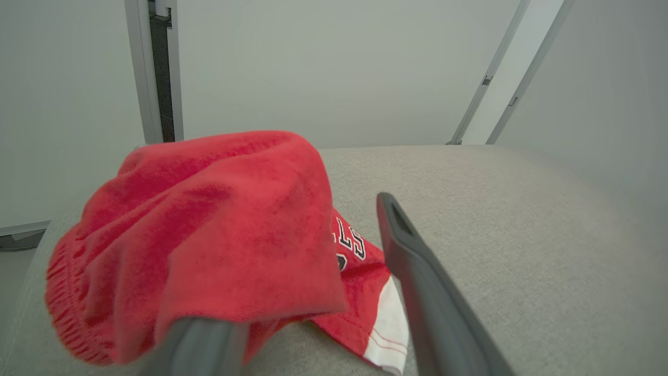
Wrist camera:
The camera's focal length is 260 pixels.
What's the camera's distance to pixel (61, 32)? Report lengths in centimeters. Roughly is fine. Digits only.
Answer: 37
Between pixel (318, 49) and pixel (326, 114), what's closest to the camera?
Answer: pixel (318, 49)
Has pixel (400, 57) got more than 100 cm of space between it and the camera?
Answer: No
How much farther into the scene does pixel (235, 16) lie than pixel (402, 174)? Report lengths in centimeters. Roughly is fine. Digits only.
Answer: 11
